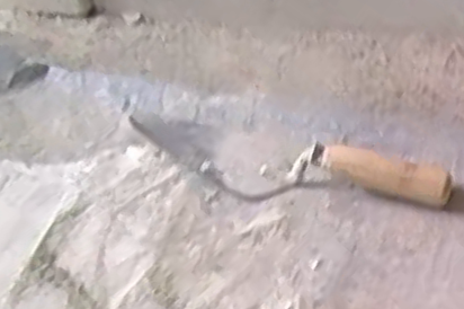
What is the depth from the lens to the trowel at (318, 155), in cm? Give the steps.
Edges: (139, 134), (451, 180)
Real span across the line of sight ≈ 30.4 cm
Apparent span = sqrt((451 - 139)^2 + (180 - 134)^2) = 315 px
Focal length ≈ 760 px
Depth = focal length * real span / apparent span = 760 * 30.4 / 315 = 73.3 cm
